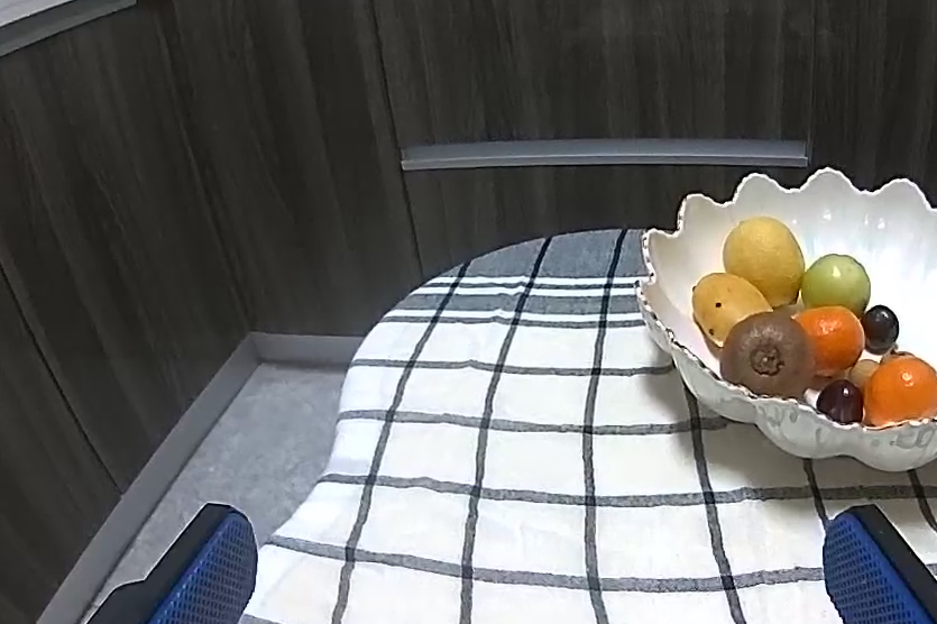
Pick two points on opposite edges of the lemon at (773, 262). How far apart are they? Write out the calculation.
Actual size ≈ 5.9 cm
Edge pixels: (732, 230), (801, 283)
Apparent size = √((801 - 732)² + (283 - 230)²) = 87 px
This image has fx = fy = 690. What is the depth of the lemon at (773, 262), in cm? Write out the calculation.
Depth = focal length × actual size / apparent size = 690 × 5.9 / 87 = 46.8 cm
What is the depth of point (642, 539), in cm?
32.3
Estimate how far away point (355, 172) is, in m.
1.024
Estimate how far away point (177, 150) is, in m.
1.010
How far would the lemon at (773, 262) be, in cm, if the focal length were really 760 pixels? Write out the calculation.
Depth = focal length × actual size / apparent size = 760 × 5.9 / 87 = 51.5 cm
